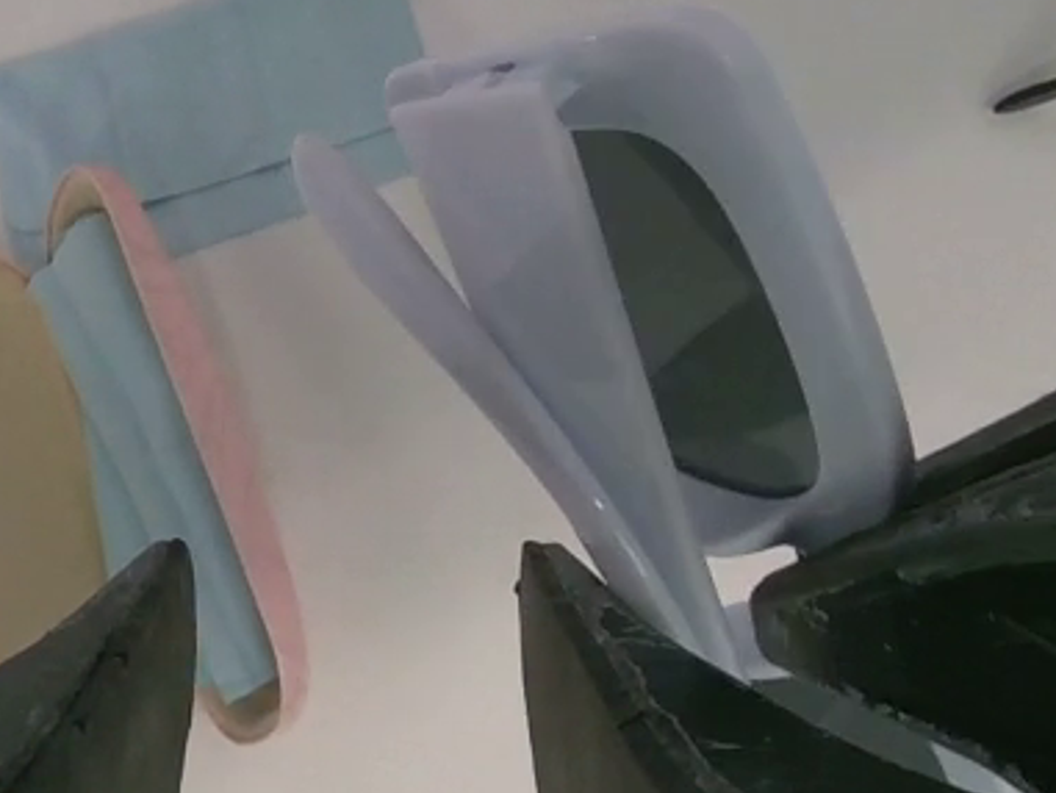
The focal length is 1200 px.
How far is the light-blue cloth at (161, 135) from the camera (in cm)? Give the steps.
Actual size: about 13.5 cm
Edges: (1, 190), (419, 49)
Apparent size = sqrt((419 - 1)^2 + (190 - 49)^2) = 441 px
Depth = focal length * actual size / apparent size = 1200 * 13.5 / 441 = 36.7 cm
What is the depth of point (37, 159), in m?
0.37
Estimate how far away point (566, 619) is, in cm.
11.6
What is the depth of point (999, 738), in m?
0.12
